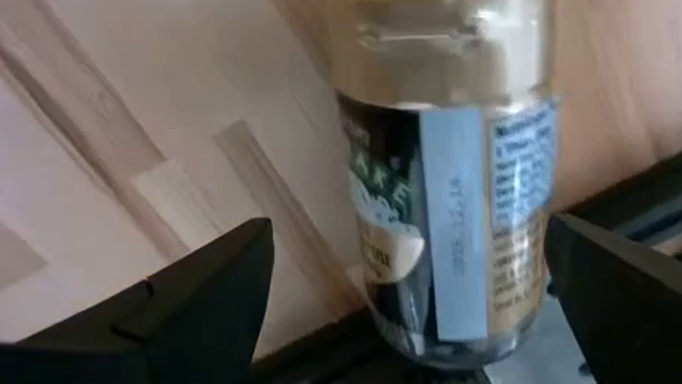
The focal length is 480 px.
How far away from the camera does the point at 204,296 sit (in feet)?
0.246

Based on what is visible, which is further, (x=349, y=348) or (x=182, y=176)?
(x=349, y=348)

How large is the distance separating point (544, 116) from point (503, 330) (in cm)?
6.1

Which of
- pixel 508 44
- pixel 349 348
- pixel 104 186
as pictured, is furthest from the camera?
pixel 349 348

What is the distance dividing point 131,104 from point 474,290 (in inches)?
4.57

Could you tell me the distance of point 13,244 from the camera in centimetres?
17.1

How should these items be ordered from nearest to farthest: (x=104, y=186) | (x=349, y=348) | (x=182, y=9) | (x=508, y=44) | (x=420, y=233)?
(x=508, y=44)
(x=420, y=233)
(x=182, y=9)
(x=104, y=186)
(x=349, y=348)

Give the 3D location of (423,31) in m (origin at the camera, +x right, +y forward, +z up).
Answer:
(0.016, 0.090, 0.031)

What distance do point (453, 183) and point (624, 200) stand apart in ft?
0.363

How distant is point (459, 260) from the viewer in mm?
119

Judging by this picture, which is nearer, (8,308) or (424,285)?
(424,285)

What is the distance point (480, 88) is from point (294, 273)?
0.119m

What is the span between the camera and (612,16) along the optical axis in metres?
0.149

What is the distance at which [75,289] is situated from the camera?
0.184 meters

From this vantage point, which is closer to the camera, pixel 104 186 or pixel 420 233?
pixel 420 233

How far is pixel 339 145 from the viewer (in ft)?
0.544

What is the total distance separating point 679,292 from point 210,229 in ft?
0.478

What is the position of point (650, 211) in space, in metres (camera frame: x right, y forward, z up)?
(0.118, 0.174, -0.008)

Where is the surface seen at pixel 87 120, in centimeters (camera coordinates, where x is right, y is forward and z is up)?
(-7.8, 15.3, 2.2)

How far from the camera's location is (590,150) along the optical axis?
0.575 ft

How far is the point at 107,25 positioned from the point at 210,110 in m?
0.037

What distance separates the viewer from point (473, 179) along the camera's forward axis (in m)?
0.107

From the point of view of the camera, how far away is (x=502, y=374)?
197 mm
